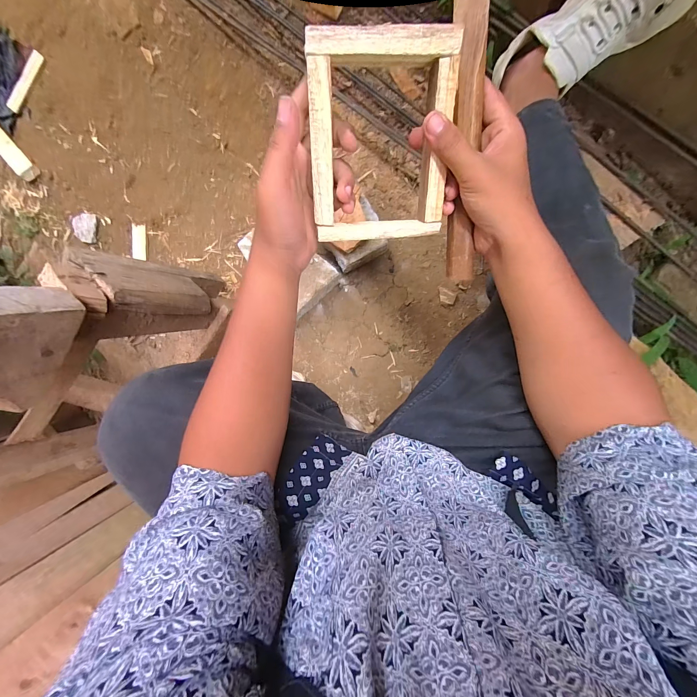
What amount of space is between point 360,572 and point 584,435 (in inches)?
9.25

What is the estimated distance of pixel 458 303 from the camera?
66.4 centimetres

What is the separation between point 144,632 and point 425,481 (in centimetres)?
24.7

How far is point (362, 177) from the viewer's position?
0.685 m

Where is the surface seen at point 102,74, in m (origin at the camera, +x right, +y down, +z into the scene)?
(-0.623, -0.695, 0.748)

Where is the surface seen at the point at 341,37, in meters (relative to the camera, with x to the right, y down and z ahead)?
(-0.005, -0.240, 0.228)

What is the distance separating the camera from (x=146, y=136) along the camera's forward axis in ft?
2.506

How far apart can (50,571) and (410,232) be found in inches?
32.20

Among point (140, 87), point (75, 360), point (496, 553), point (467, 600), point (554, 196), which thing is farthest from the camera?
point (140, 87)

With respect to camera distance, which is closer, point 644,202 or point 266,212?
point 266,212

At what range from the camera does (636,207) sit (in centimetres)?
52.7

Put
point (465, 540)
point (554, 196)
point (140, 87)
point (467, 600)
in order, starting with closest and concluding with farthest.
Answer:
1. point (467, 600)
2. point (465, 540)
3. point (554, 196)
4. point (140, 87)

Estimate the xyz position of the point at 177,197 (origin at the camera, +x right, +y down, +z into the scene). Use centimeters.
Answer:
(-44.3, -39.2, 76.7)

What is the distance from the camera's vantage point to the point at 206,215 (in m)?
0.754

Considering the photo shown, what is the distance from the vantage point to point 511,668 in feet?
0.531

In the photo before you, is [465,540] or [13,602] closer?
[465,540]

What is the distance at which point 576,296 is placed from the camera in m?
0.267

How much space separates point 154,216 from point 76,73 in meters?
0.406

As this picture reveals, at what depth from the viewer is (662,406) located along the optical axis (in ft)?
0.843

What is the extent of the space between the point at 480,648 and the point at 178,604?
0.176 metres

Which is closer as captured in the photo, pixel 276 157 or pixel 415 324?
pixel 276 157

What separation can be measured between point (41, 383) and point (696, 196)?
1.107m

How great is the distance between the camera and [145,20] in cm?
71.5
